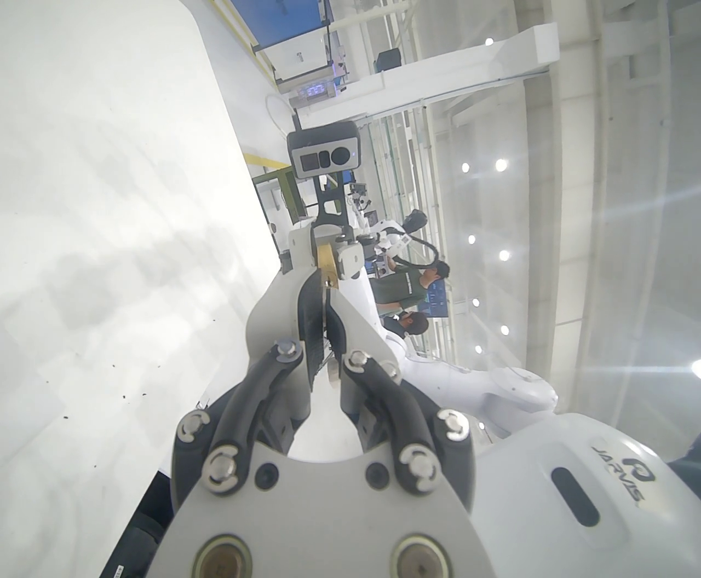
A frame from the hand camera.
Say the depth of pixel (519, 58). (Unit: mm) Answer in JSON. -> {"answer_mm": 2798}
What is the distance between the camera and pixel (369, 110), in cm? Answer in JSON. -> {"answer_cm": 379.5}
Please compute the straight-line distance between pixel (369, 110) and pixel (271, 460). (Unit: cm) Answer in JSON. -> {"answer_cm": 466.3}
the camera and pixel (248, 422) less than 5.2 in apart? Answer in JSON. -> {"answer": true}
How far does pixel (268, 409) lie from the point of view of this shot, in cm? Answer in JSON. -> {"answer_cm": 7.9}
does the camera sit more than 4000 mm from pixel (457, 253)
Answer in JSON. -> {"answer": true}
